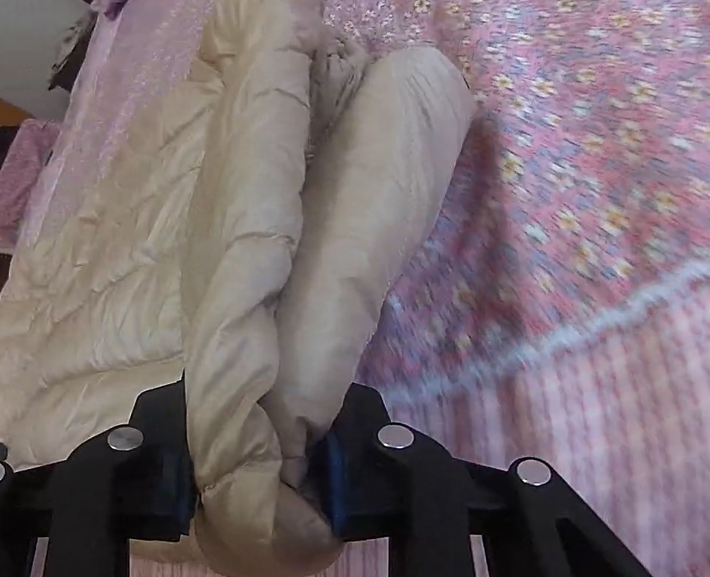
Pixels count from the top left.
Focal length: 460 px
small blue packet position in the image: no small blue packet visible
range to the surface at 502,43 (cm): 21.0
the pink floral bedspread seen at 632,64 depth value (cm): 16.4
